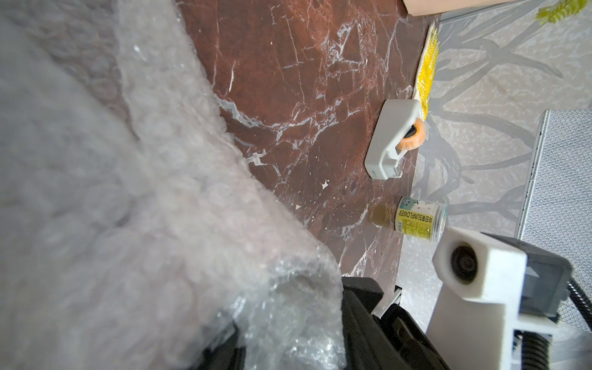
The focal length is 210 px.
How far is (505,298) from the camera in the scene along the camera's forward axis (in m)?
0.099

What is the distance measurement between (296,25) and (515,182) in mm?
601

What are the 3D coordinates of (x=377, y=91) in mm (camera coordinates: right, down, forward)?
(126, -130, 313)

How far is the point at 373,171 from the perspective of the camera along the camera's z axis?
0.322 metres

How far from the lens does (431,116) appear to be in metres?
0.578

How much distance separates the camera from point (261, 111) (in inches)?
6.53

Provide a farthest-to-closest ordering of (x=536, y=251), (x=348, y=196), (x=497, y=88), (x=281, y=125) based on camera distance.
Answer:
(x=497, y=88) → (x=348, y=196) → (x=281, y=125) → (x=536, y=251)

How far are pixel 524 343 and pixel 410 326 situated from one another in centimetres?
6.4

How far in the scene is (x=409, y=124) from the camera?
302 mm

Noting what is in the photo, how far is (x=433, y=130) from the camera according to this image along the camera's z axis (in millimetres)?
577

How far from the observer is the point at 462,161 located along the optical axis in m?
0.537

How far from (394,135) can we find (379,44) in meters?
0.122

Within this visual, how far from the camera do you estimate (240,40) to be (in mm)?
143

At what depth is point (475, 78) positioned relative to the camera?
1.680ft

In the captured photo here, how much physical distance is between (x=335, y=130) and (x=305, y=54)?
8.7 cm

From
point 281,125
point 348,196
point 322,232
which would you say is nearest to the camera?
point 281,125

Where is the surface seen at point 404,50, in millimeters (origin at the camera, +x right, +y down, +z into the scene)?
(195, -220, 365)

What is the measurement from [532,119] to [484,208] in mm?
204

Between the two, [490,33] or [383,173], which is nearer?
[383,173]

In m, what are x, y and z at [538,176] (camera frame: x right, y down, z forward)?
(0.451, -0.013, 0.381)

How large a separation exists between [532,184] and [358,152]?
365 millimetres

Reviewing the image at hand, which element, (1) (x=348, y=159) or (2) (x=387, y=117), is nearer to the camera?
(1) (x=348, y=159)

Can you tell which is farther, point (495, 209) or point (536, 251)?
point (495, 209)
